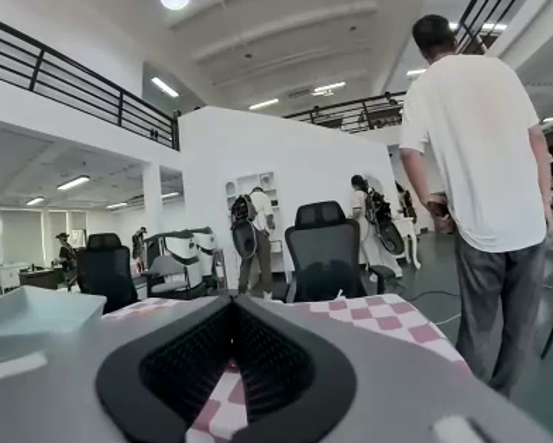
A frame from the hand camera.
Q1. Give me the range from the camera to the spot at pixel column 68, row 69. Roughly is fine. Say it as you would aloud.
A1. one hundred seventy-six centimetres

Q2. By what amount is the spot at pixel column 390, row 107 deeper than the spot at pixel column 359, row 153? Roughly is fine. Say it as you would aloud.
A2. one hundred forty-five centimetres

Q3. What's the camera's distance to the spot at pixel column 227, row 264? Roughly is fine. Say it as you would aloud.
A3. three hundred fifty-six centimetres

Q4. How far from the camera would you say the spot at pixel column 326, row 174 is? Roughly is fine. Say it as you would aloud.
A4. three hundred seventy centimetres

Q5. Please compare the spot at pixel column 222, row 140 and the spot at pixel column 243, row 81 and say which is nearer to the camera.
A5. the spot at pixel column 222, row 140

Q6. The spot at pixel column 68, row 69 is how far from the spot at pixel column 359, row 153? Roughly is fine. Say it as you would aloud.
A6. five hundred one centimetres

